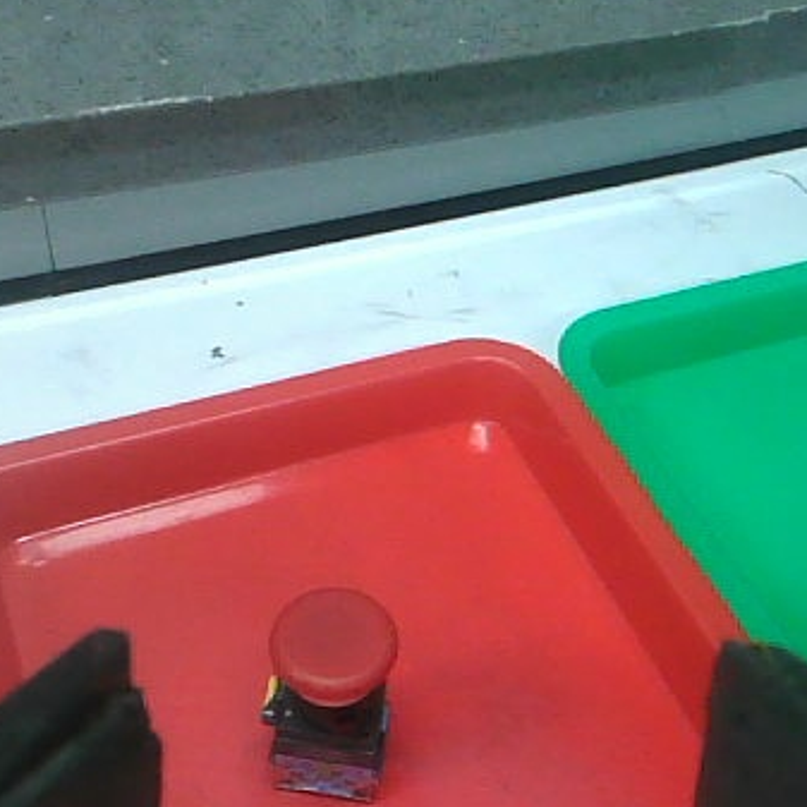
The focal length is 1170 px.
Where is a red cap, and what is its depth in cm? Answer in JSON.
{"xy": [334, 640], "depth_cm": 34.8}
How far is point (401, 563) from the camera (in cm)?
46.4
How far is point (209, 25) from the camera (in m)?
0.551
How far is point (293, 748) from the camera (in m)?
0.374
